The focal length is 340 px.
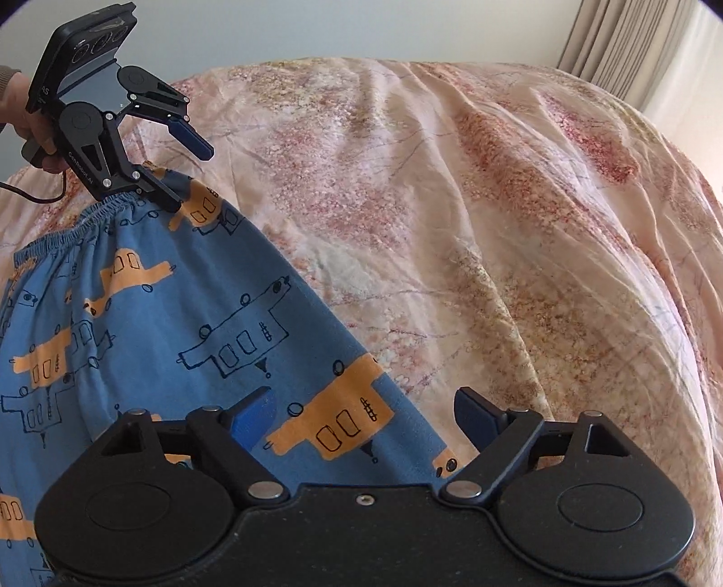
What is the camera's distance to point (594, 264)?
24.4cm

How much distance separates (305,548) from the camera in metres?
0.04

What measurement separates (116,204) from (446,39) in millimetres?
1661

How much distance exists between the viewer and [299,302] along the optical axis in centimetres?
23.6

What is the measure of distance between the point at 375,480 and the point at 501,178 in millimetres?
323

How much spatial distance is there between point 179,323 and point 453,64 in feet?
2.39

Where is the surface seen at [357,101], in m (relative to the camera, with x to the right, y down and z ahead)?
(-0.011, -0.278, 0.383)

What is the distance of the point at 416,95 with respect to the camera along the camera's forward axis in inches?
16.37

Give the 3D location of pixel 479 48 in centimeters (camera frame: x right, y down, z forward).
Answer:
(58.7, -137.5, 128.5)

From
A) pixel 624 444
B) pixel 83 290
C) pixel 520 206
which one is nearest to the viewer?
pixel 624 444

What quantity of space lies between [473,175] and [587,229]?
0.498ft

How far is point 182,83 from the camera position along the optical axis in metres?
0.35

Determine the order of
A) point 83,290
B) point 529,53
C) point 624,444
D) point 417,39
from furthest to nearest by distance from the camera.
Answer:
1. point 529,53
2. point 417,39
3. point 83,290
4. point 624,444

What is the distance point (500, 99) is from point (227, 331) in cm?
59.1

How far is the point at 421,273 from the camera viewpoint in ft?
0.90

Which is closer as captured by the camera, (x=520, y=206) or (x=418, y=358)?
(x=418, y=358)

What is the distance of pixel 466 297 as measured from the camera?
0.850 ft

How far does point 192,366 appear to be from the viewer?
21.0 cm

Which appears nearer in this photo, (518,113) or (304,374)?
(304,374)

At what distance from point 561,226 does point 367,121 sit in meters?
0.25

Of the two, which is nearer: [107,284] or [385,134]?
[107,284]

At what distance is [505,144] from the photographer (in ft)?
1.12

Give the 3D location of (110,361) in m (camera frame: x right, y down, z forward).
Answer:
(-0.177, 0.034, 0.182)
